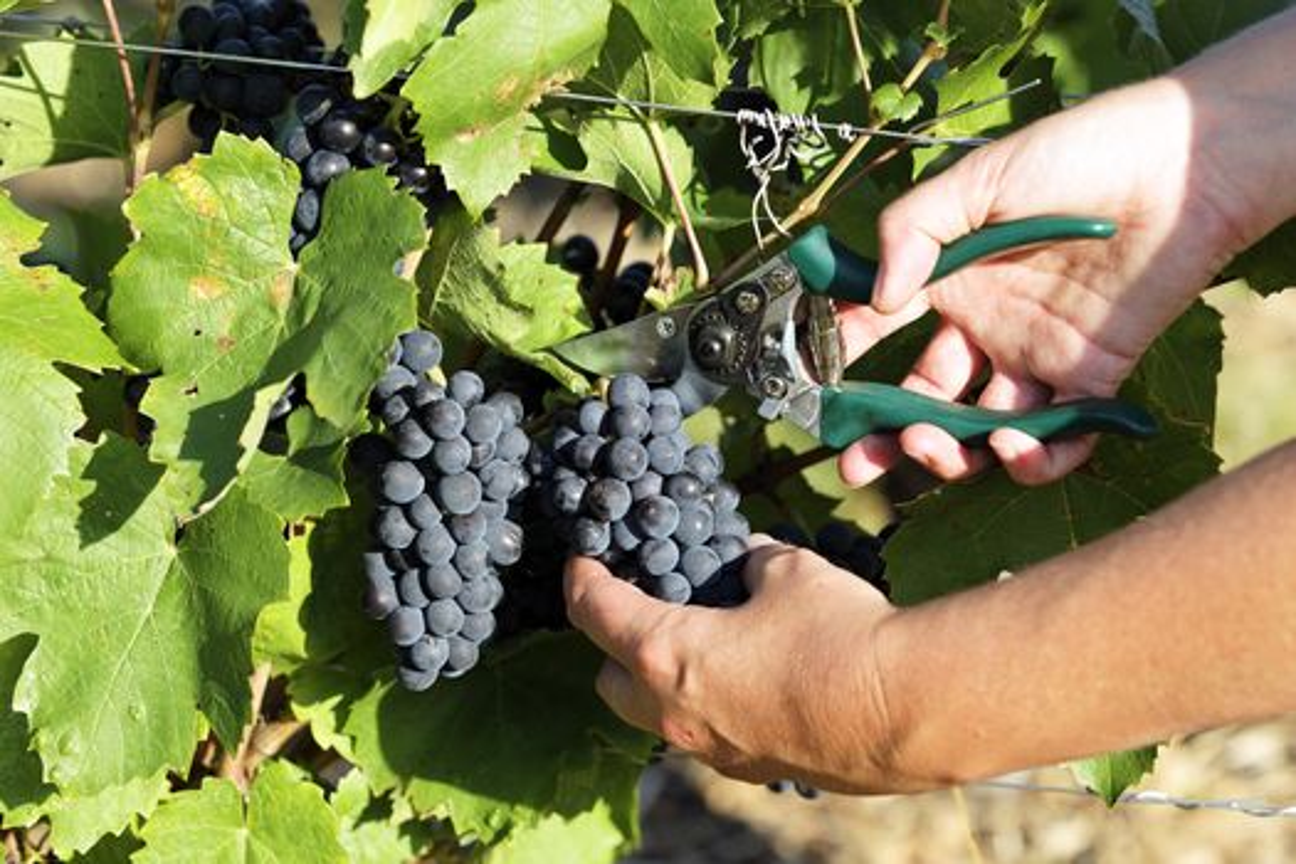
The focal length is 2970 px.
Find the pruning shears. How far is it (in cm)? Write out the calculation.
Location: (805, 346)
Opposite edges: (559, 346), (1151, 420)
Apparent size = √((1151 − 559)² + (420 − 346)²) = 597 px
Actual size ≈ 20.6 cm
Depth = focal length × actual size ÷ apparent size = 2970 × 20.6 ÷ 597 = 102.5 cm
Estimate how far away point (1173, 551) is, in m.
0.866
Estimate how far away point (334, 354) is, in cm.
96.4
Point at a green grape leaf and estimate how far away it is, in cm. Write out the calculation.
Location: (257, 304)
Opposite edges: (164, 462), (346, 176)
Apparent size = √((346 − 164)² + (462 − 176)²) = 339 px
Actual size ≈ 11.5 cm
Depth = focal length × actual size ÷ apparent size = 2970 × 11.5 ÷ 339 = 100.8 cm
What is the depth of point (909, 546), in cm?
107.0
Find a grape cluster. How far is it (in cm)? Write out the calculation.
Location: (443, 512)
Opposite edges: (428, 687), (435, 336)
Apparent size = √((435 − 428)² + (687 − 336)²) = 351 px
Actual size ≈ 11.9 cm
Depth = focal length × actual size ÷ apparent size = 2970 × 11.9 ÷ 351 = 100.7 cm
